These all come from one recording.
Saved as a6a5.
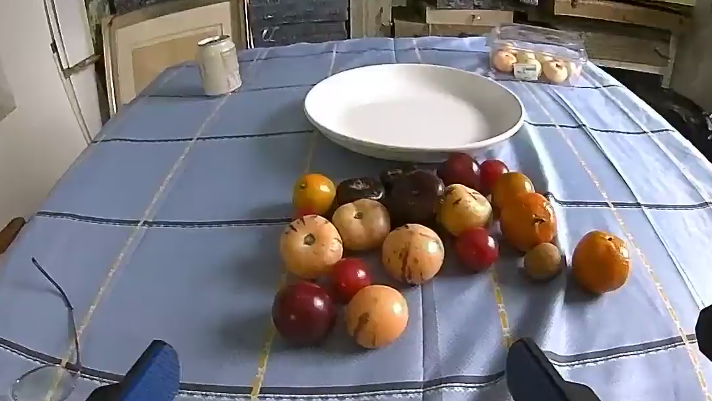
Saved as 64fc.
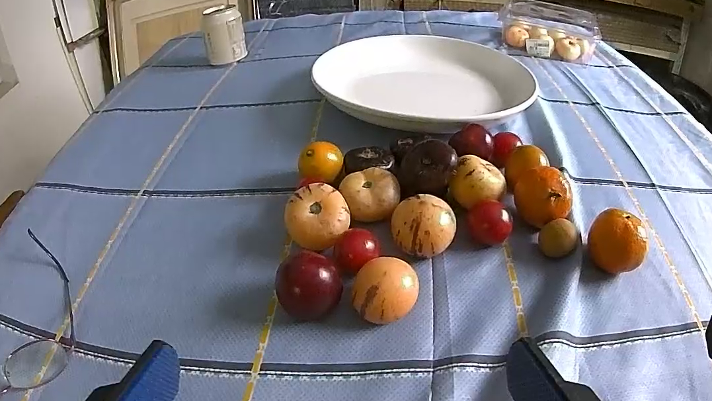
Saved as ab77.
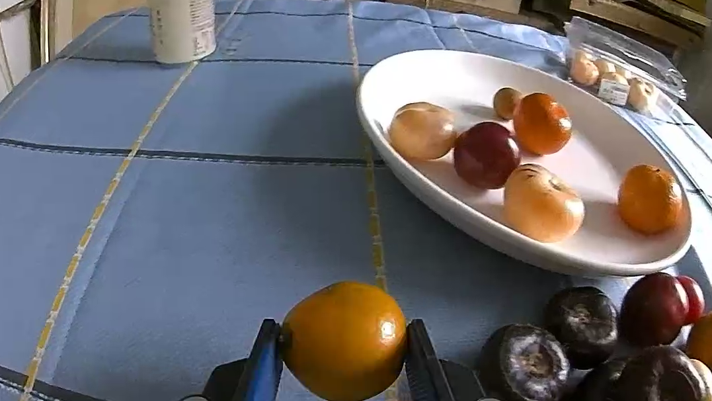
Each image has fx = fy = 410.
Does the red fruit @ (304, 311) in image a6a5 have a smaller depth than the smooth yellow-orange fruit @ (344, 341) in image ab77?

Nope.

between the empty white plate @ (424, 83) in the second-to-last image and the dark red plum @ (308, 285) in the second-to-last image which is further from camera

The empty white plate.

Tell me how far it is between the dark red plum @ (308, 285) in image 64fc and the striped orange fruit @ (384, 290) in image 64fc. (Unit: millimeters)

Approximately 44 millimeters.

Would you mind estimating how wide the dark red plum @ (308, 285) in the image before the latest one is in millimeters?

Approximately 40 millimeters.

